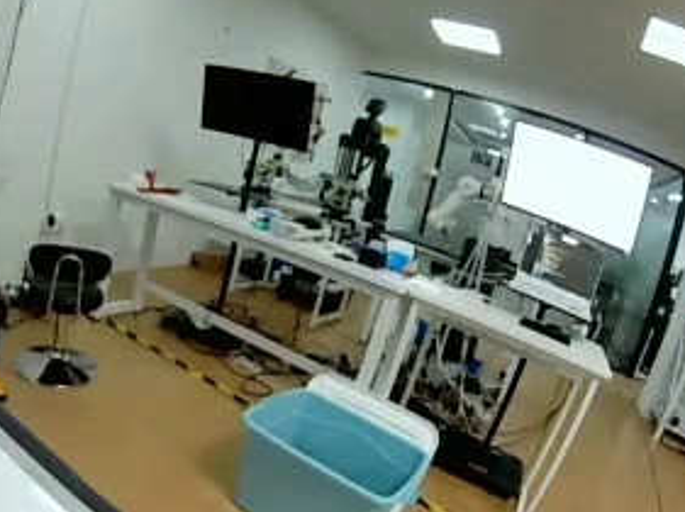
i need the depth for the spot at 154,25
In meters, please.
about 3.00 m
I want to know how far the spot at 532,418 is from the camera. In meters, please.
about 3.17 m
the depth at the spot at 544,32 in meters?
about 3.83 m
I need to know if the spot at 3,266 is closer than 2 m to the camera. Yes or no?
no
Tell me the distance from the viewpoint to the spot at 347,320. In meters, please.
about 3.90 m
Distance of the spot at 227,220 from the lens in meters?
about 2.18 m
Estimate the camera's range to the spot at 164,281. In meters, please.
about 3.46 m
